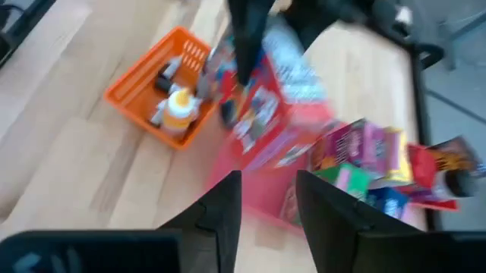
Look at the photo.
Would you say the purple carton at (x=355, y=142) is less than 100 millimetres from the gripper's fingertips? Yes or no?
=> No.
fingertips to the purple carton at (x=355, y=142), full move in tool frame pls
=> 133 millimetres right; 63 millimetres down; 202 millimetres forward.
